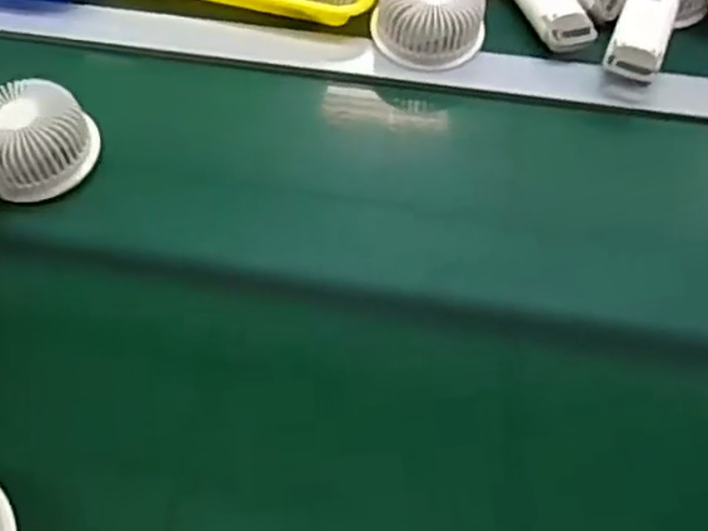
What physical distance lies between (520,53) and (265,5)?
0.699 feet

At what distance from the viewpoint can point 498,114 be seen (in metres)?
0.599

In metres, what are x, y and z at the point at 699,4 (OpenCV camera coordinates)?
(0.276, -0.210, 0.633)

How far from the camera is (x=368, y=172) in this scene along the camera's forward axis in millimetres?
585

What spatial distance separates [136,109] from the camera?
56.5 centimetres

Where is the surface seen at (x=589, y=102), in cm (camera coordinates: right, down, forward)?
(17.7, -12.4, 58.9)

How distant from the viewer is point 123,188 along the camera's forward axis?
1.778 ft

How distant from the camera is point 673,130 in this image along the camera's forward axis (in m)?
0.571

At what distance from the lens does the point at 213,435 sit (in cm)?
43.9

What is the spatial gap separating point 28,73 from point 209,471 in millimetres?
348

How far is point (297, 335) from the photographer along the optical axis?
0.483 meters

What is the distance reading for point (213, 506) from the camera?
410 mm

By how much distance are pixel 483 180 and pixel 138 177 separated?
26.5 cm

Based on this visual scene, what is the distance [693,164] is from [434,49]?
0.208 meters

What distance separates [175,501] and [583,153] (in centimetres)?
38.7

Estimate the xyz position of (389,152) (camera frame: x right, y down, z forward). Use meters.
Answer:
(0.025, -0.088, 0.590)

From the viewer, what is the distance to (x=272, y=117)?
589 mm
